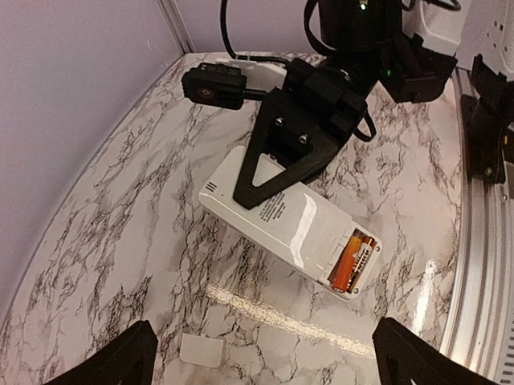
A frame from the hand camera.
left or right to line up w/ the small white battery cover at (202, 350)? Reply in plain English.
Relative to the gripper, the small white battery cover at (202, 350) is on the left.

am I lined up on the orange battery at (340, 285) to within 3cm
no

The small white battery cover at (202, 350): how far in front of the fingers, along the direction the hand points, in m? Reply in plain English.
In the gripper's forward direction, the gap from the tips to the small white battery cover at (202, 350) measures 0.119m.

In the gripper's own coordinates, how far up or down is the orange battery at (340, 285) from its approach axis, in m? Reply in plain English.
The up/down move of the end effector in its own frame that lines it up with the orange battery at (340, 285) is 0.039m down.

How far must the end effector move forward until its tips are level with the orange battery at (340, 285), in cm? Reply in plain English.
The fingertips would come level with the orange battery at (340, 285) after a forward move of 7.2cm.

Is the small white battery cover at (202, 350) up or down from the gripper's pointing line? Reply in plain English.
In gripper coordinates, pointing straight at the small white battery cover at (202, 350) requires the gripper to move down.

